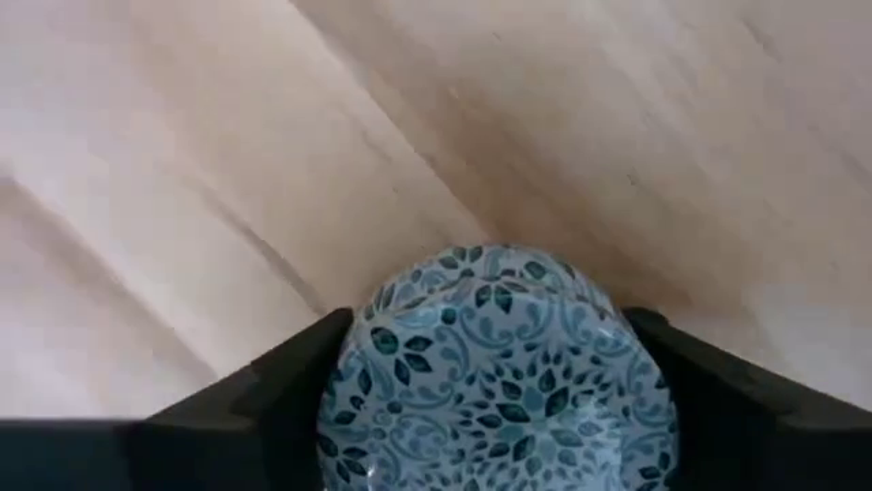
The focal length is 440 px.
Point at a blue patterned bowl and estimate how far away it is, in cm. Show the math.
Position in the image: (497, 362)
Edge pixels: (335, 367), (658, 367)
Size in the image = 658 - 335 = 323 px
Real size: about 5.4 cm
Distance = focal length * real size / size in the image = 440 * 5.4 / 323 = 7.4 cm
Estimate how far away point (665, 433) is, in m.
0.07
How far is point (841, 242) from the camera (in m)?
0.09
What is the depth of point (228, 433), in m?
0.05
